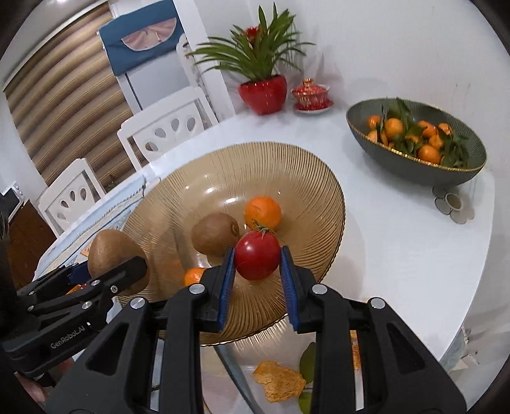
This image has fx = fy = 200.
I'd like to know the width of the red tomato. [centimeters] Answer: 2.7 centimeters
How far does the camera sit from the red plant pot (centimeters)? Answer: 52.0 centimeters
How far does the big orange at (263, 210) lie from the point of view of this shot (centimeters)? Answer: 22.4 centimeters
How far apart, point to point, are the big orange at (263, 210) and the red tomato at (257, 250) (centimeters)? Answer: 11.6 centimeters
